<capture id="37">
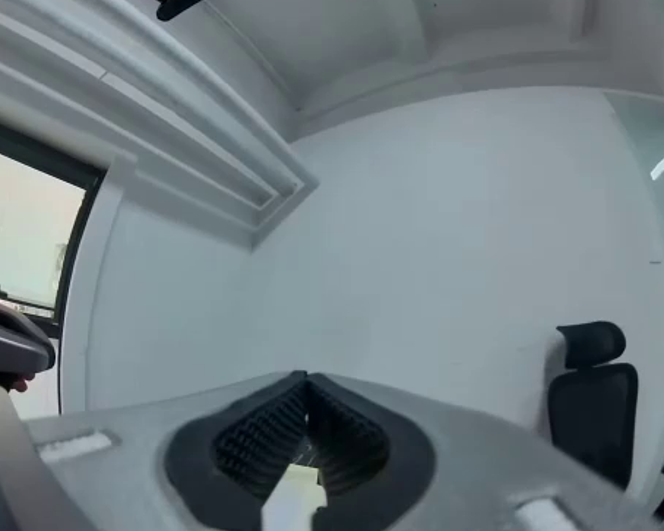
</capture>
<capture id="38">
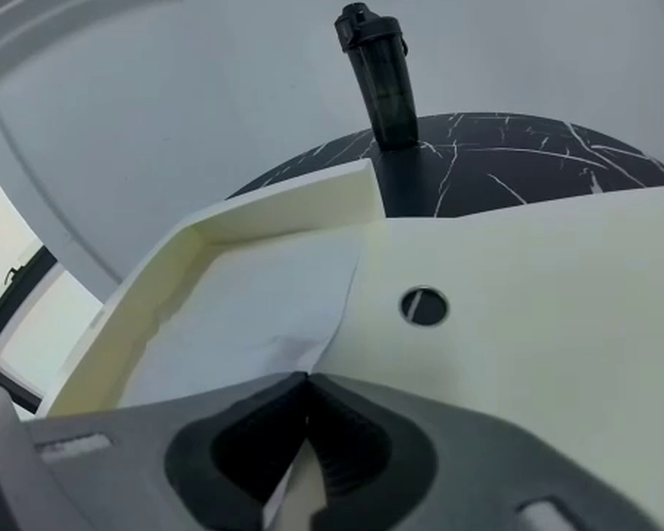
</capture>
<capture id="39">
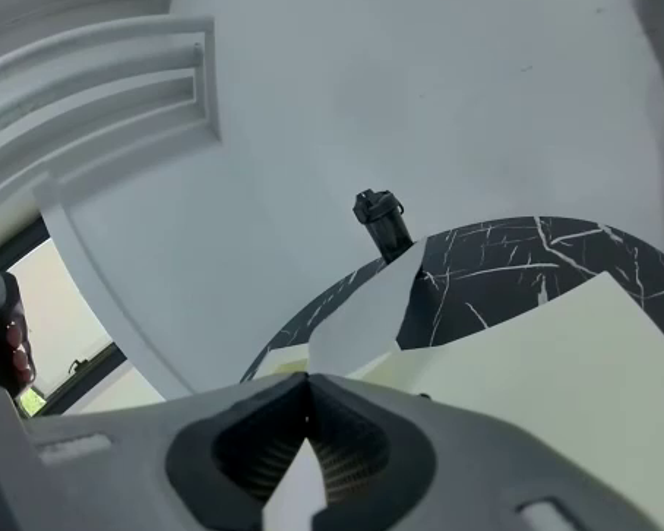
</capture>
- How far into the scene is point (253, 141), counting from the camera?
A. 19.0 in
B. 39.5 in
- B. 39.5 in
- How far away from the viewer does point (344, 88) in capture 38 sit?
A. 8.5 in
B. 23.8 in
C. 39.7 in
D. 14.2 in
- B. 23.8 in
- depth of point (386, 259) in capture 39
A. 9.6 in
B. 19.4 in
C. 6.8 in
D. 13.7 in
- B. 19.4 in
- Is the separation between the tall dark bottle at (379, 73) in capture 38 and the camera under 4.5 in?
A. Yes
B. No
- B. No
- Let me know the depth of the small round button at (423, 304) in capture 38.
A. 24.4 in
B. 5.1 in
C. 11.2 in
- B. 5.1 in
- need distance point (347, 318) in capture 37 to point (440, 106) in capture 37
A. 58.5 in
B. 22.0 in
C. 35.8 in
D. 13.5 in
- A. 58.5 in
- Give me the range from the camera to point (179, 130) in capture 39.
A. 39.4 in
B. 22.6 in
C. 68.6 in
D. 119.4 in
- A. 39.4 in
